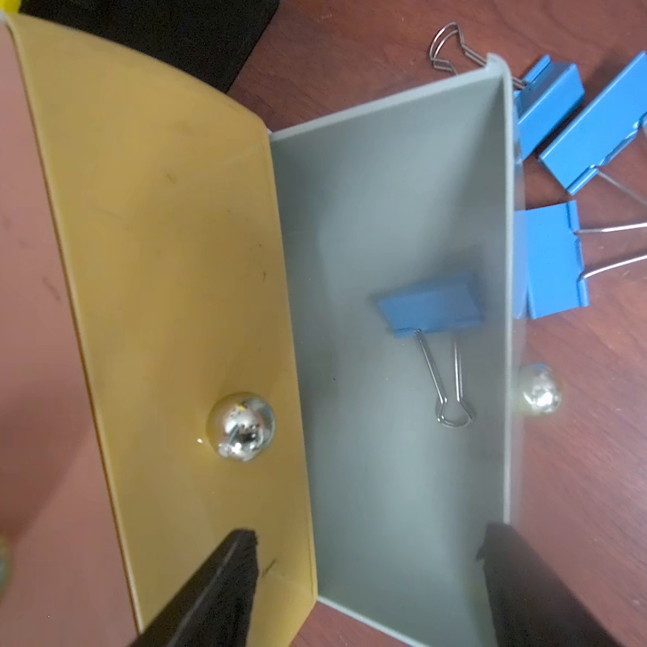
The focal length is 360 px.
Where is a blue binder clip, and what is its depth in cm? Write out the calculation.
Location: (635, 97)
Edges: (589, 104), (628, 144)
Span in the image = √((628 − 589)² + (144 − 104)²) = 56 px
True span ≈ 2.5 cm
Depth = focal length × true span / span in the image = 360 × 2.5 / 56 = 16.1 cm
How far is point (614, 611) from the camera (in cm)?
21.6
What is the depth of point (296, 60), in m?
0.25
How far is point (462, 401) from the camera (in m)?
0.21
